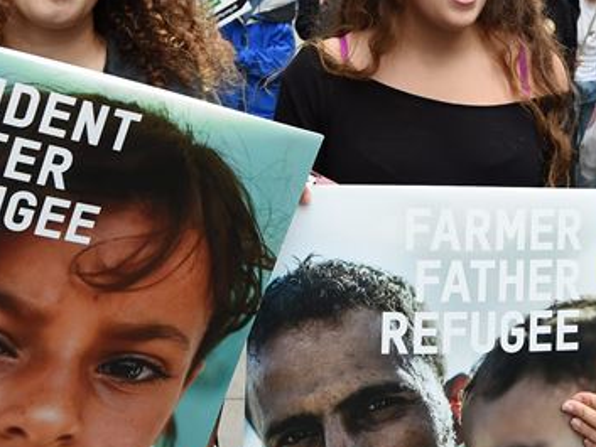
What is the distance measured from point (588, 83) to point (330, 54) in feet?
20.6

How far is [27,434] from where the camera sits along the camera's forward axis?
1.74 m

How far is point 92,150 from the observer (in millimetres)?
1734

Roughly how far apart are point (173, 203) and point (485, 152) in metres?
0.73

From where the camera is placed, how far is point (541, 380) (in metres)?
1.93

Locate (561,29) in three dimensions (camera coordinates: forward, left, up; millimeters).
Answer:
(7826, -1835, 1358)

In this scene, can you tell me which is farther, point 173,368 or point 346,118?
point 346,118

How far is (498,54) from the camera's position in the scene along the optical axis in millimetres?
2375

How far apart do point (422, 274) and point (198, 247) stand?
0.38 metres

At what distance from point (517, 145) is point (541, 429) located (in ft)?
1.98

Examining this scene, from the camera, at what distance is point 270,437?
1920 mm

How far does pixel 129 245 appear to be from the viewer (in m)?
1.75

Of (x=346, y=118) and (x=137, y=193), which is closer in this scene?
(x=137, y=193)

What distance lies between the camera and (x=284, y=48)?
7.85 m

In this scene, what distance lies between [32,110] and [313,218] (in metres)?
0.47

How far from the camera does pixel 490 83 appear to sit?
2321 millimetres

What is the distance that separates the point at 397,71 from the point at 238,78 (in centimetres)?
42

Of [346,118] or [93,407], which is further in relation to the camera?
[346,118]

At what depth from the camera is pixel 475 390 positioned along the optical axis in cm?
192

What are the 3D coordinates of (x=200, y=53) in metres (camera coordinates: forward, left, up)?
(2.28, 0.19, 0.34)

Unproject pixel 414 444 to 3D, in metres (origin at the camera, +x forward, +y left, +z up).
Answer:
(1.91, -0.19, -0.37)
